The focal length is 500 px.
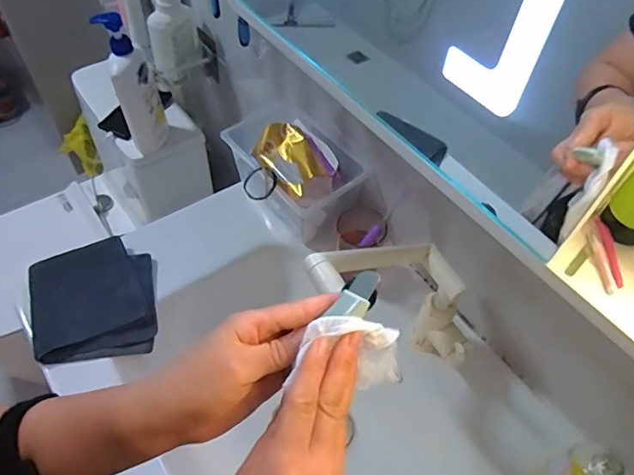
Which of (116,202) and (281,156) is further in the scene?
(116,202)

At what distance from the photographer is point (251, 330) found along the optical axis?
32.8 cm

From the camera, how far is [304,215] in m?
0.700

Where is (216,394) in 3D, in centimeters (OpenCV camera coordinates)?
(-6.1, 9.5, 30.4)

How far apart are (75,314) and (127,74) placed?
436 millimetres

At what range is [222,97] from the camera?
1206 millimetres

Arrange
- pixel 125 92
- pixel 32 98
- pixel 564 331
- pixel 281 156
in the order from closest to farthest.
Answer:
pixel 564 331 < pixel 281 156 < pixel 125 92 < pixel 32 98

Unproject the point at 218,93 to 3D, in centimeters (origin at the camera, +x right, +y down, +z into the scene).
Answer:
(-23.6, -34.6, 120.5)

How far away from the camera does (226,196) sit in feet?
2.770

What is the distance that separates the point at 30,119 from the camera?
204.8 centimetres

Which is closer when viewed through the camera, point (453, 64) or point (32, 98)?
point (453, 64)

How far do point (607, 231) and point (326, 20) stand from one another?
7.854 ft

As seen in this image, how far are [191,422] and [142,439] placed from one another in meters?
0.034

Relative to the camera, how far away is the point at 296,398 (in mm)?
298

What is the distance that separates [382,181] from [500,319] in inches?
10.33

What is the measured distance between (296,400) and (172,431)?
0.081 metres

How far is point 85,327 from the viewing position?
0.669 m

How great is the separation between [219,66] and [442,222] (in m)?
0.635

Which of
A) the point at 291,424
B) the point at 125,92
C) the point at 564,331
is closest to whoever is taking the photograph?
the point at 291,424

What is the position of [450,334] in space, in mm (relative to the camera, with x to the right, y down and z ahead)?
(171, 124, 632)

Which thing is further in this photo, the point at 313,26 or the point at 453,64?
the point at 313,26

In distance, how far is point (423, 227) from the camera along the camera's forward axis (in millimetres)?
725

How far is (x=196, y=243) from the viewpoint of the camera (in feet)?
2.676
